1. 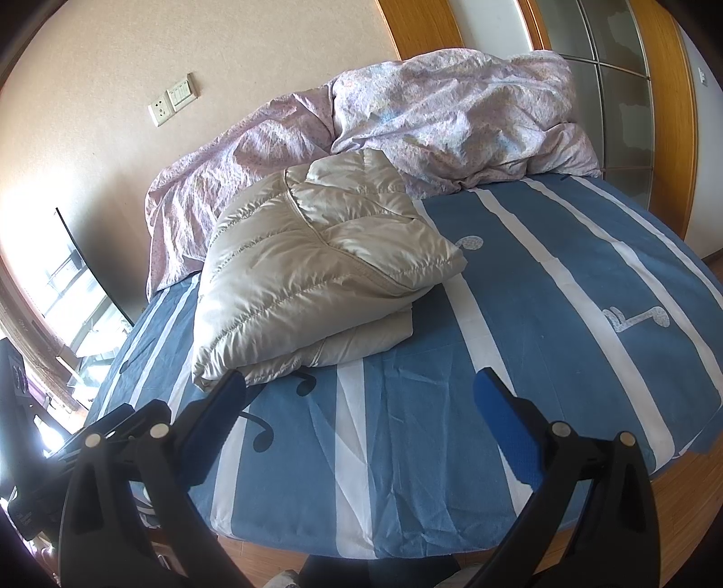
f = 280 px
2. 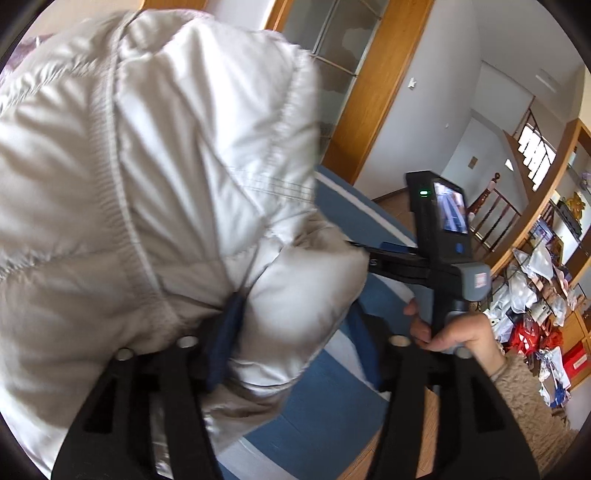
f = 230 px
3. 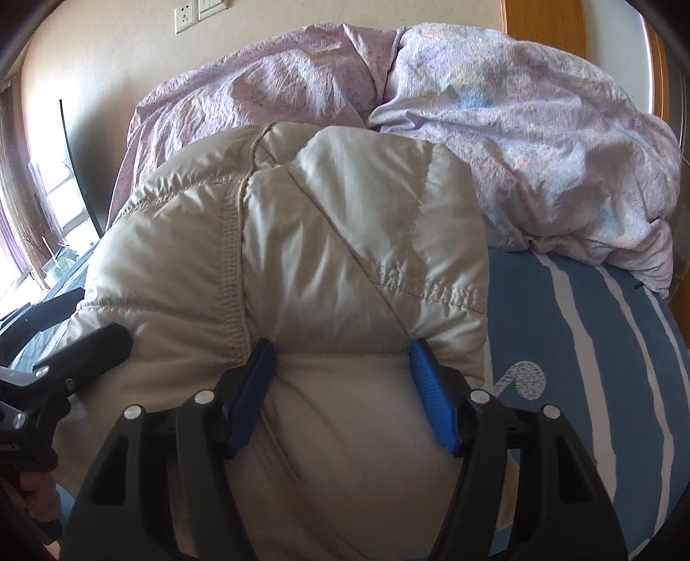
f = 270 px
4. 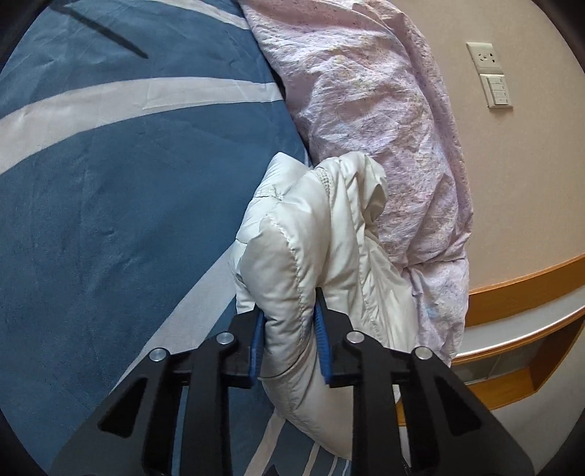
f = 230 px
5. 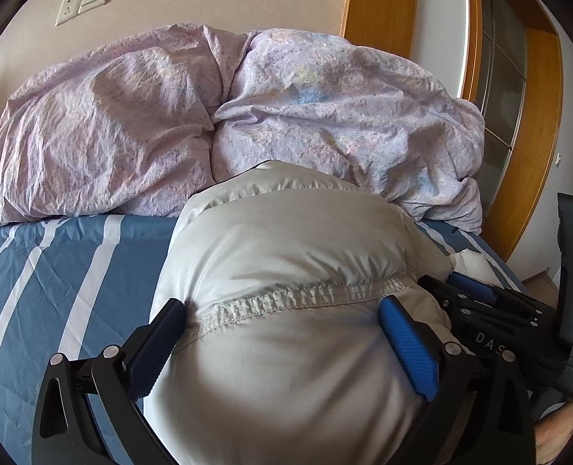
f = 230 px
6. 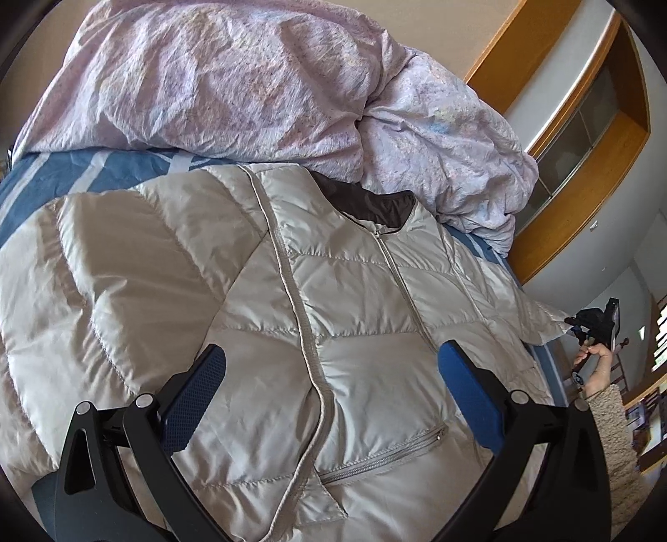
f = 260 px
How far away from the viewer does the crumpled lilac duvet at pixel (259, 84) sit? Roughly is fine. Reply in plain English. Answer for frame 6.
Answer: It's about 25 cm away.
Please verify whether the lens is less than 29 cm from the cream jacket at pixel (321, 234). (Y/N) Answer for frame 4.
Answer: Y.
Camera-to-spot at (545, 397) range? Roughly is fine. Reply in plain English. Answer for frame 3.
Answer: Approximately 15 cm.
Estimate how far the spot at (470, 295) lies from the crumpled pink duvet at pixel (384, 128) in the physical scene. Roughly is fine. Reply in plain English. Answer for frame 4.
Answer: Looks like 58 cm.
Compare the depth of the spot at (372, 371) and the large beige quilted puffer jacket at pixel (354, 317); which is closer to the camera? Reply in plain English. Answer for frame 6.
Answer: The spot at (372, 371), I think.
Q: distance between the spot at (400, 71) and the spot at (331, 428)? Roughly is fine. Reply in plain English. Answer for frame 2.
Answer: Approximately 159 cm.
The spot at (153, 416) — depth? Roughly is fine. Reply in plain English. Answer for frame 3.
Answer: Depth: 6 cm.
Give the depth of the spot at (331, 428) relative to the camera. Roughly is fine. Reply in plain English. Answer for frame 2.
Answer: Its depth is about 13 cm.
